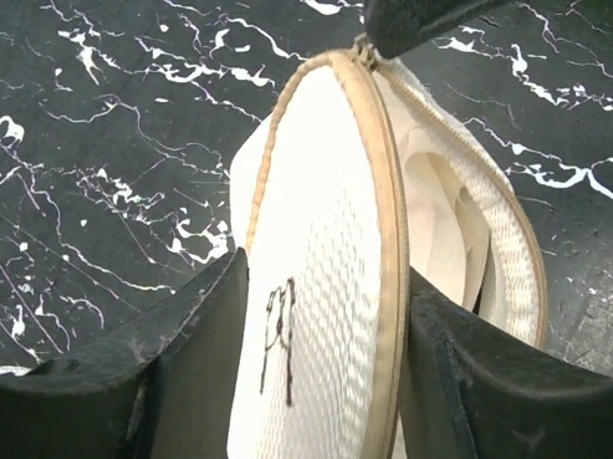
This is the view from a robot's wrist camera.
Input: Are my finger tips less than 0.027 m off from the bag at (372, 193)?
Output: No.
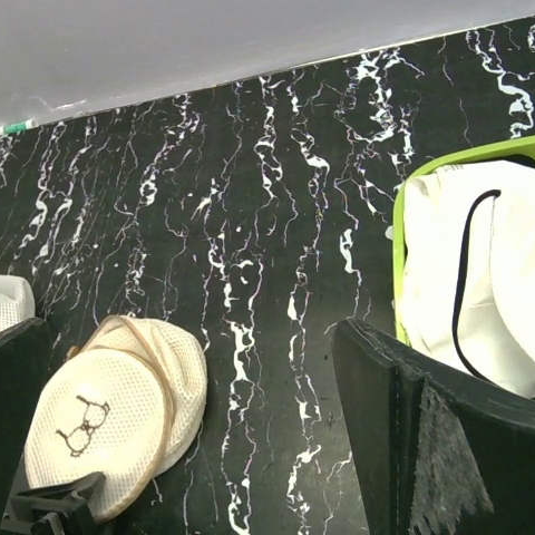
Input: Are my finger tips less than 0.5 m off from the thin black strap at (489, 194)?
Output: Yes.
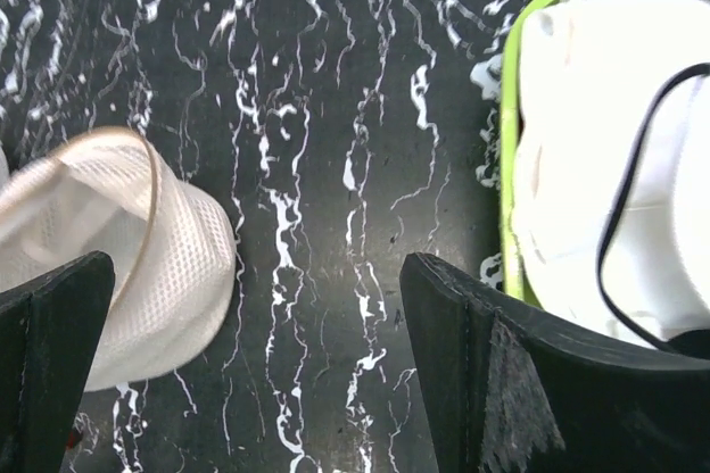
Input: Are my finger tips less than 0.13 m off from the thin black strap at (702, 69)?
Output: No.
